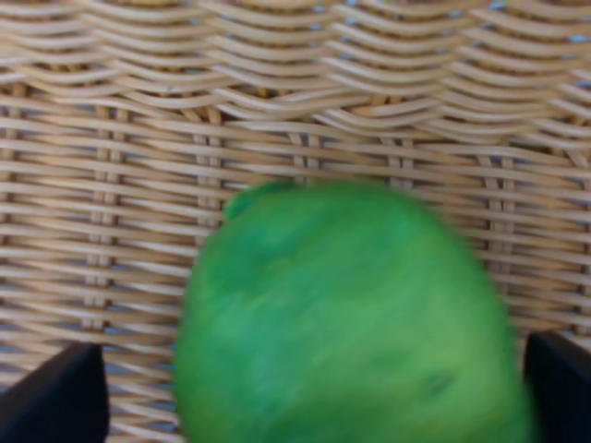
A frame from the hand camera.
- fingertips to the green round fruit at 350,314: 3.1 centimeters.
